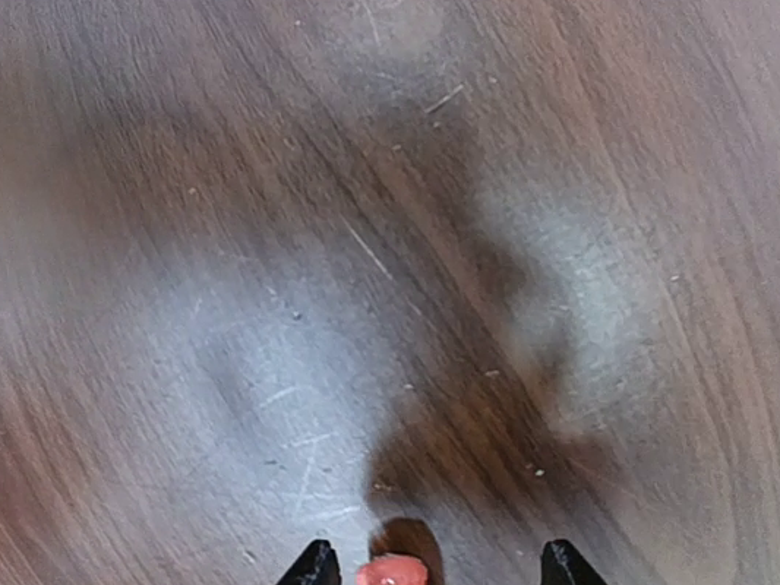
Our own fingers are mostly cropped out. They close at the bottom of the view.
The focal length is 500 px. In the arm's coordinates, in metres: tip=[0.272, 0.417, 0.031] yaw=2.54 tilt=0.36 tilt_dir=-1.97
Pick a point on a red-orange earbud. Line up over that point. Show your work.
Red-orange earbud: pixel (392, 579)
Spot straight below the gripper: (444, 529)
Offset right in the picture ~ -0.012 m
Offset up in the picture ~ -0.009 m
Picture right, in the arm's axes = (cos(yaw), sin(yaw)) = (cos(2.54), sin(2.54)) = (-0.824, 0.566)
Picture up, in the arm's axes = (-sin(yaw), cos(yaw)) = (-0.566, -0.824)
Move = offset right * picture right + offset up * picture up = -0.012 * (-0.824, 0.566) + (-0.009) * (-0.566, -0.824) = (0.015, 0.001) m
New position = tip + move = (0.272, 0.417) + (0.015, 0.001) = (0.287, 0.418) m
Length of the move = sqrt(0.015**2 + 0.001**2) = 0.015 m
Already lined up (within 0.02 m)? 0.015 < 0.02, so yes
